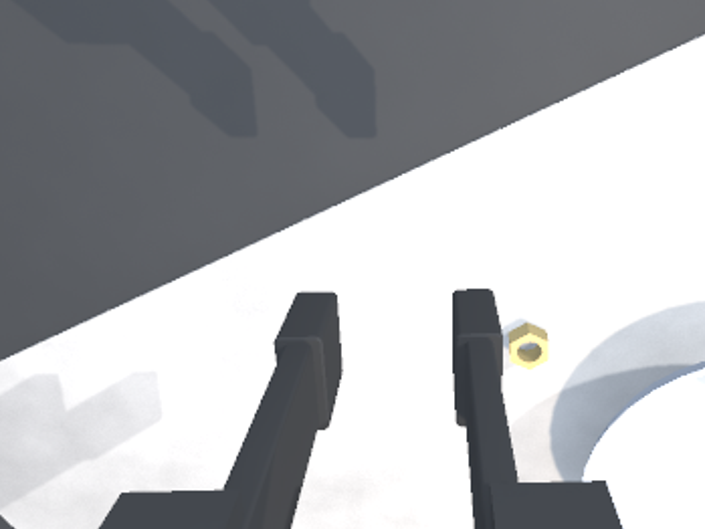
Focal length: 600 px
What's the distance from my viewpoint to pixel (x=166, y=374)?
approx. 11.4 inches
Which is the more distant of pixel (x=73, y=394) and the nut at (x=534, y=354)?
pixel (x=73, y=394)
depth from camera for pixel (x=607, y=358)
approx. 9.9 inches
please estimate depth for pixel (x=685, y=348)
approx. 9.6 inches
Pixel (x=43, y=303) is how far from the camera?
approx. 11.1 inches
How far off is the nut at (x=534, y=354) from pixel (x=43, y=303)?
approx. 8.2 inches
